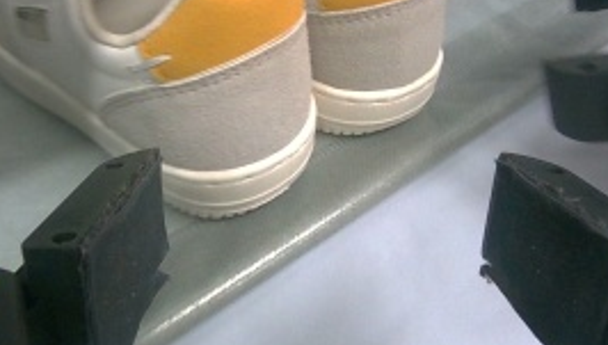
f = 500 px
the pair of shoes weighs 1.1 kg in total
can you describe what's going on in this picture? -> a pair of shoes with grey, white and yellow-orange parts sits on a greyish-green surface with a shiny edge, next to a pale bluish-white area. two black gripper fingers reach in from the left and right, and there's another dark object near the upper right.
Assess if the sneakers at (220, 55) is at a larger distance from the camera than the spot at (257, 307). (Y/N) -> N
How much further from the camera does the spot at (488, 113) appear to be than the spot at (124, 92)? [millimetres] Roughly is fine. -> 69
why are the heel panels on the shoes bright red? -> they aren't red, the heels are grey with yellow-orange above.
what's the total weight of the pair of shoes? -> 1.1 kg
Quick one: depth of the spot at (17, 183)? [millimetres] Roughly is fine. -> 155
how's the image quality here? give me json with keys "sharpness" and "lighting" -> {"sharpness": "a bit soft", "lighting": "fairly even, with some glare on the shiny edge"}
